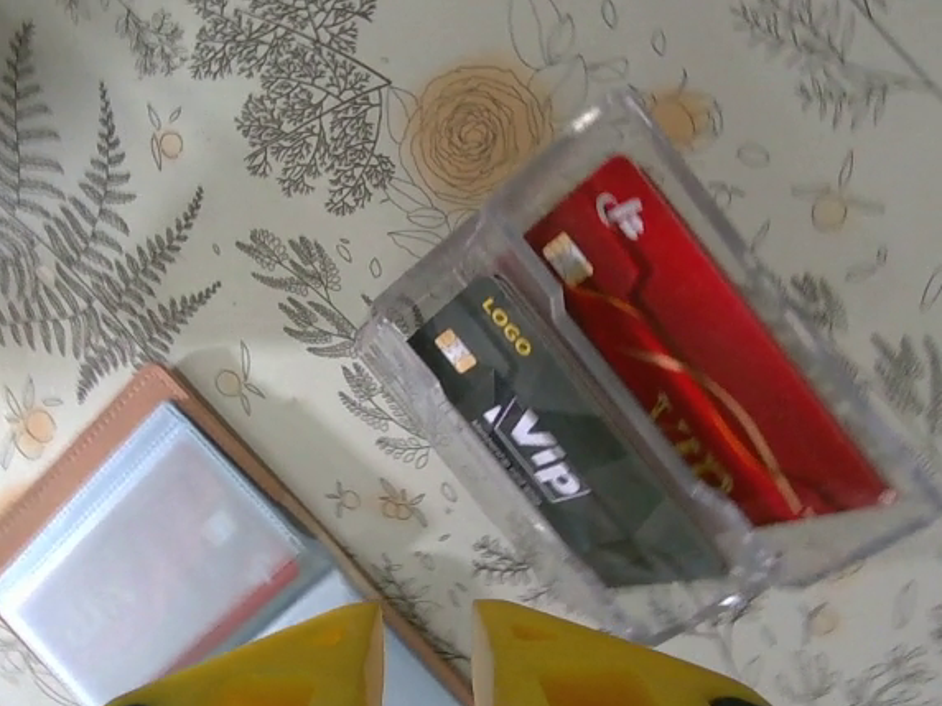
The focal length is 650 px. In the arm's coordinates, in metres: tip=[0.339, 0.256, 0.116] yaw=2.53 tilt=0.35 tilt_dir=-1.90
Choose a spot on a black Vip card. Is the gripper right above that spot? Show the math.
Black Vip card: pixel (544, 430)
Where the gripper would land: (456, 472)
Offset right in the picture ≈ 0.023 m
Offset up in the picture ≈ 0.018 m
Picture right, in the arm's axes = (cos(yaw), sin(yaw)) = (cos(2.53), sin(2.53)) = (-0.819, 0.574)
Picture up, in the arm's axes = (-sin(yaw), cos(yaw)) = (-0.574, -0.819)
Move = offset right × picture right + offset up × picture up = 0.023 × (-0.819, 0.574) + 0.018 × (-0.574, -0.819) = (-0.029, -0.002) m
Goal = tip + move = (0.339, 0.256) + (-0.029, -0.002) = (0.310, 0.254) m
Distance to move = √((-0.029)² + (-0.002)²) = 0.029 m
Lined up (within 0.02 m)? 0.029 ≥ 0.02, so no
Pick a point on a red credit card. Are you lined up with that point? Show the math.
Red credit card: pixel (651, 298)
Where the gripper would land: (456, 472)
Offset right in the picture ≈ 0.044 m
Offset up in the picture ≈ 0.049 m
Picture right, in the arm's axes = (cos(yaw), sin(yaw)) = (cos(2.53), sin(2.53)) = (-0.819, 0.574)
Picture up, in the arm's axes = (-sin(yaw), cos(yaw)) = (-0.574, -0.819)
Move = offset right × picture right + offset up × picture up = 0.044 × (-0.819, 0.574) + 0.049 × (-0.574, -0.819) = (-0.064, -0.015) m
Goal = tip + move = (0.339, 0.256) + (-0.064, -0.015) = (0.275, 0.241) m
Distance to move = √((-0.064)² + (-0.015)²) = 0.066 m
Lined up (within 0.02 m)? 0.066 ≥ 0.02, so no
